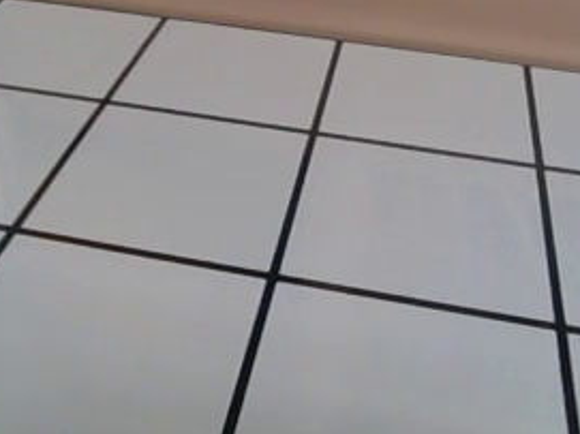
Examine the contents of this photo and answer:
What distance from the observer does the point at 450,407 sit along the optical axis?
26.5 cm

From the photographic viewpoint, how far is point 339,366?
0.902ft

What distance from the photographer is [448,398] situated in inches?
10.55

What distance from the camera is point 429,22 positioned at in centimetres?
48.5

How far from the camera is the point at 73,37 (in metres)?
0.449

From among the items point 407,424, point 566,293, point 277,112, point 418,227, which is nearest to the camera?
point 407,424

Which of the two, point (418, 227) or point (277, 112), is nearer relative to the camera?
point (418, 227)

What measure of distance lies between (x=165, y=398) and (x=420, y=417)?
0.077 metres

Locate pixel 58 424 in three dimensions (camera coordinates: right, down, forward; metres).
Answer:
(-0.068, 0.060, 0.248)

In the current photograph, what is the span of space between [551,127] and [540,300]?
0.412 ft

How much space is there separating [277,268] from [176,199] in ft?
0.182

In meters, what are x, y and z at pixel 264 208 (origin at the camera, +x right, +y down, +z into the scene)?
(-0.011, -0.004, 0.339)

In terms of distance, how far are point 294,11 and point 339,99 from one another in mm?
105

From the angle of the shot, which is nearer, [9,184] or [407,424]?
[407,424]

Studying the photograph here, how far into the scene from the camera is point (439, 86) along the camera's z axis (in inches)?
16.90

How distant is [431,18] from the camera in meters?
0.484

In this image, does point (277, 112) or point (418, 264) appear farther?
point (277, 112)

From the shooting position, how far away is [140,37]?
1.488 feet

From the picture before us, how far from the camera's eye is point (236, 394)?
263 millimetres

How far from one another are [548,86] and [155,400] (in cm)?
27.6

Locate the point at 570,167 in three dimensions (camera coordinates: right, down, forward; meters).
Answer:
(0.122, -0.022, 0.377)

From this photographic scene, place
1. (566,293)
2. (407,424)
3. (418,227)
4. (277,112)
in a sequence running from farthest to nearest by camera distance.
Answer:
(277,112), (418,227), (566,293), (407,424)

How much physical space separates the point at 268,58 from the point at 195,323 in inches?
7.80
